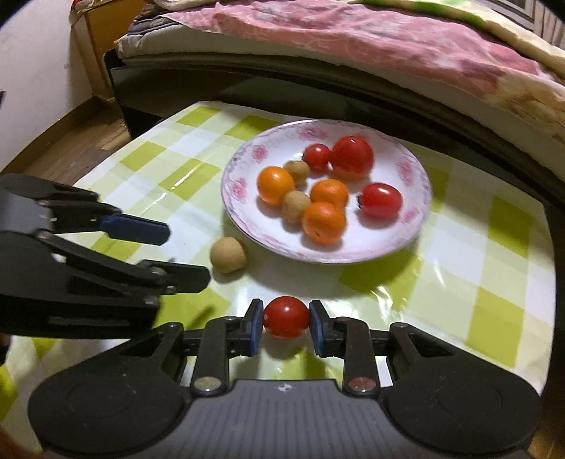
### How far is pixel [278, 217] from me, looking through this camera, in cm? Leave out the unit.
22.4

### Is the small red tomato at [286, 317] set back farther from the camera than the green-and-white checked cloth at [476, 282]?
no

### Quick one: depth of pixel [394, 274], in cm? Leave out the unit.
19.1

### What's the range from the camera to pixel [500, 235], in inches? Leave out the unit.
7.7

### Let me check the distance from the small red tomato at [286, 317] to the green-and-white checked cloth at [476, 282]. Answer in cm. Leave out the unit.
16.7

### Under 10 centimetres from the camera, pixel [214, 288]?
no

